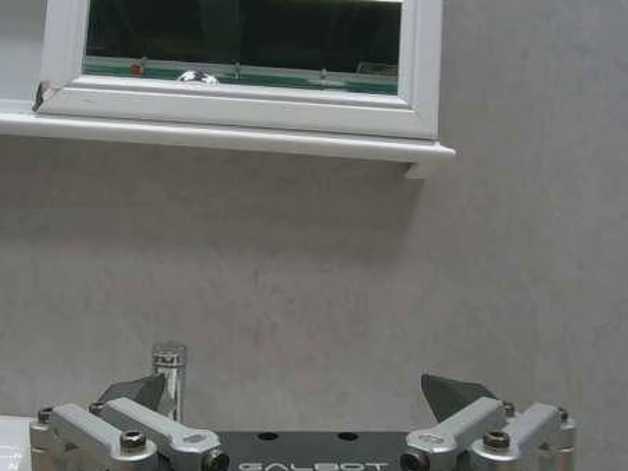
1. What's the z-distance of the point at x=469, y=190 from the camera?
(a) 2228 mm
(b) 771 mm
(c) 453 mm
(d) 1311 mm
b
2. What distance separates the point at x=462, y=274 from the point at x=154, y=18?
(a) 886 mm
(b) 185 mm
(c) 526 mm
(d) 312 mm
c
3. From where this photo was taken, how far away is the point at x=564, y=280?
(a) 769 mm
(b) 374 mm
a
4. how far behind the point at x=154, y=18, depth-wise, is the point at x=618, y=93?
(a) 31 mm
(b) 131 mm
(c) 81 mm
(d) 50 mm
b
